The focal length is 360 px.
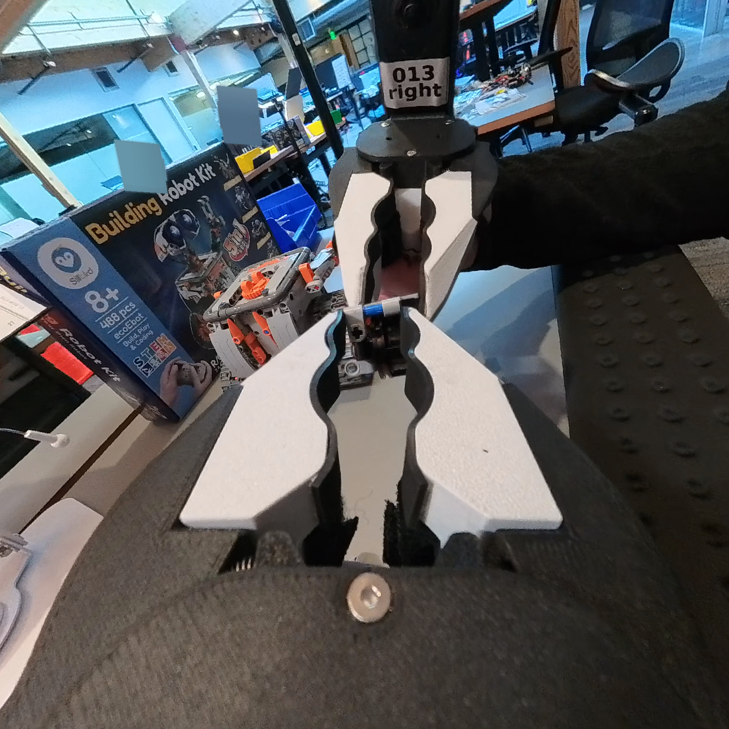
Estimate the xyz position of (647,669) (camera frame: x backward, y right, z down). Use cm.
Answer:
(-4.5, 3.5, 3.7)

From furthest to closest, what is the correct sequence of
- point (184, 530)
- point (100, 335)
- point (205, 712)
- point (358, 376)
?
point (100, 335) → point (358, 376) → point (184, 530) → point (205, 712)

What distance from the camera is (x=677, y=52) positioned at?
0.437 metres

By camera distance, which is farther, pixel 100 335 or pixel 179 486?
pixel 100 335

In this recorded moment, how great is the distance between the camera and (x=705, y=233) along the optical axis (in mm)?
279

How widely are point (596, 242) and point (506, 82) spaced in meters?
2.039

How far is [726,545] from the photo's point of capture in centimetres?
15.0

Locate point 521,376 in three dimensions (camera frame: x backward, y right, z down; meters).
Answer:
(-0.280, 0.125, 0.008)

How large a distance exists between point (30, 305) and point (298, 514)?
0.371 m

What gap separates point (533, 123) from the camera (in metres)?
1.406

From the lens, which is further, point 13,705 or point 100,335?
point 100,335

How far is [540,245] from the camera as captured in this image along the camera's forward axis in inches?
11.68

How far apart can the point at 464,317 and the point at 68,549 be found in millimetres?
427

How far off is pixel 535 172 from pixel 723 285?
4.895ft

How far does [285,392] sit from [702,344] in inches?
10.48

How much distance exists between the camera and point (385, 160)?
0.668 ft

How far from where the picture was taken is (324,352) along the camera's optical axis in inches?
4.18

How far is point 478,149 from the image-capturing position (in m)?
0.201

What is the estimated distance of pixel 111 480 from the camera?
0.394 m

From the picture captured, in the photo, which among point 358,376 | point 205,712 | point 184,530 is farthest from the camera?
point 358,376

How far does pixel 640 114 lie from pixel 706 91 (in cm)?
319.8

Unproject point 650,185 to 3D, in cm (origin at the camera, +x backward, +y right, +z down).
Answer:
(-26.5, 22.3, -14.1)

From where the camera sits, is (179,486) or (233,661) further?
(179,486)
